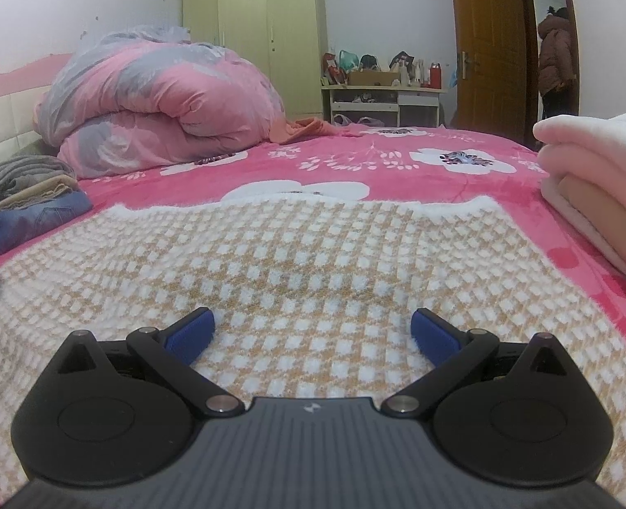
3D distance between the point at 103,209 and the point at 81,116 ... 0.454m
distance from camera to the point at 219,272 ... 0.163m
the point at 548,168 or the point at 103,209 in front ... the point at 548,168
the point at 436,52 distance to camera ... 1.736m
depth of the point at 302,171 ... 0.499m
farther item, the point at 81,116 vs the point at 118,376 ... the point at 81,116
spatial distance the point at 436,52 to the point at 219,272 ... 2.352m
